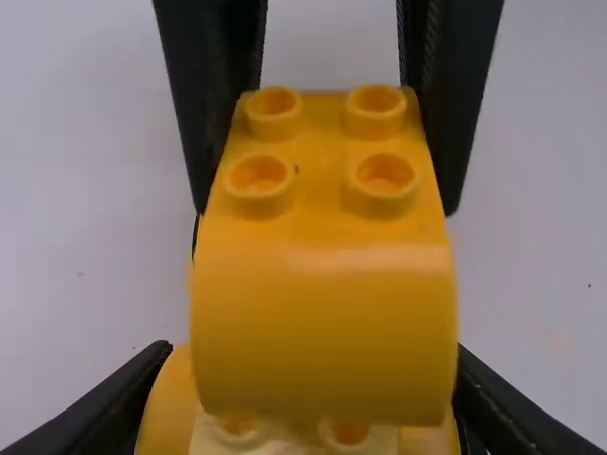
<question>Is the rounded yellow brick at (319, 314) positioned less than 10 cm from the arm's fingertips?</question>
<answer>Yep</answer>
